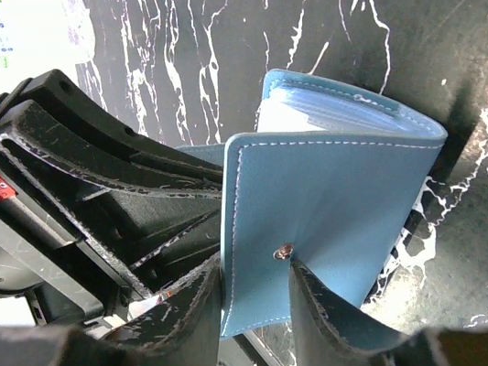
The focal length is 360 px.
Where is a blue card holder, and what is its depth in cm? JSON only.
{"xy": [326, 190], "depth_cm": 12.1}
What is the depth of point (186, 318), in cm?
8.6
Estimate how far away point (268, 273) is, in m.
0.14
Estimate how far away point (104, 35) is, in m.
0.38
